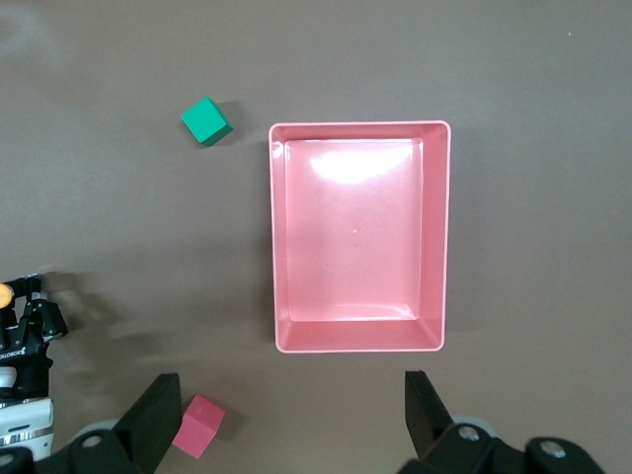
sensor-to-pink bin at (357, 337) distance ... 59.0 cm.
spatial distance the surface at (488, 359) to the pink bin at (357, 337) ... 24.7 cm.
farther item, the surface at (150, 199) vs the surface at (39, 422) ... The surface at (150, 199).
